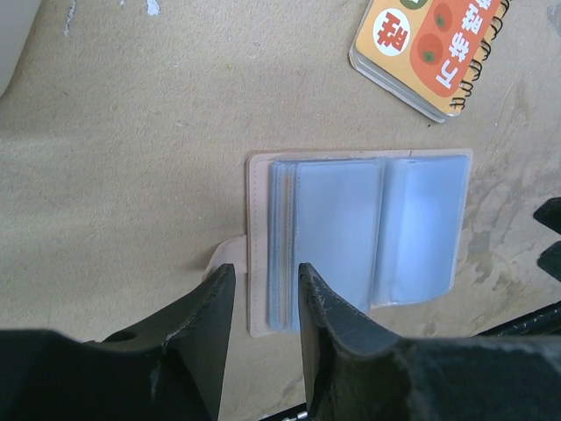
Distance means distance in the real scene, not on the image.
Point <229, 231> and point <234, 34> sit about 0.09 meters from each other.
The 3D distance between point <173, 57> and point <402, 269> comes to 0.17 meters.
Of point <229, 231> and point <234, 34>, the lower depth value goes to point <234, 34>.
